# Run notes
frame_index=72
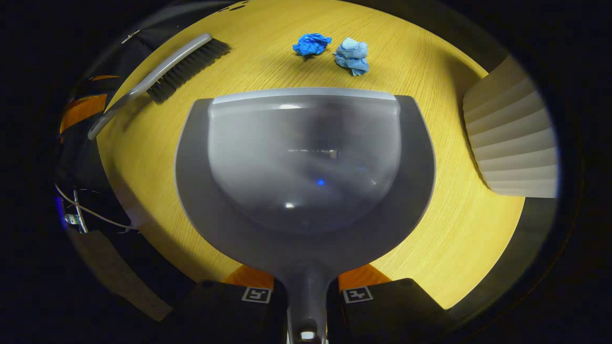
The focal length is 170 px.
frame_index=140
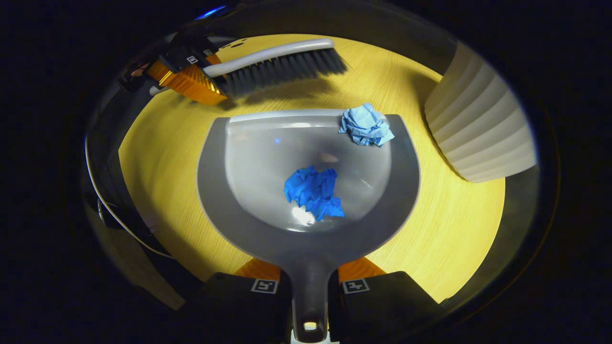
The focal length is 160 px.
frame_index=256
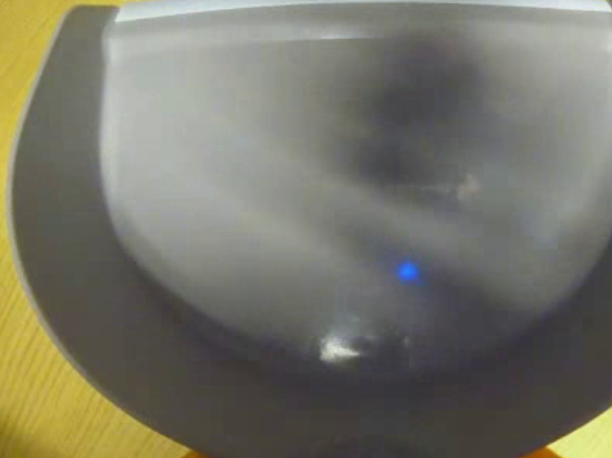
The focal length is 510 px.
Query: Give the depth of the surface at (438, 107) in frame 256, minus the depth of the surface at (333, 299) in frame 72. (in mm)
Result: 86
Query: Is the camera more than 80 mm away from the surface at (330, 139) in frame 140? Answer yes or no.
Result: yes
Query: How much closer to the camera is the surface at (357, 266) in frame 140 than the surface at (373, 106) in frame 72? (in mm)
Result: 41
